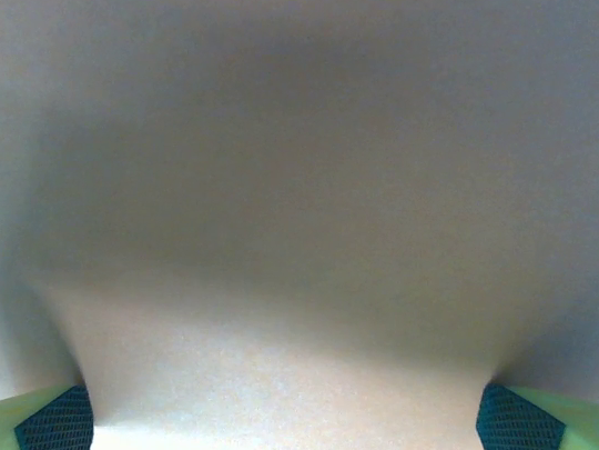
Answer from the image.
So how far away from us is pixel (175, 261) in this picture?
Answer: 7.9 cm
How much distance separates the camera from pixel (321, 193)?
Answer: 7.4 cm
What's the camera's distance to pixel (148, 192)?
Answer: 7.4 cm
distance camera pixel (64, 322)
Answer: 8.3 cm
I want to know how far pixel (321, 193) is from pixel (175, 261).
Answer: 2.9 cm
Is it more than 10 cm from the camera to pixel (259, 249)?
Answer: Nope
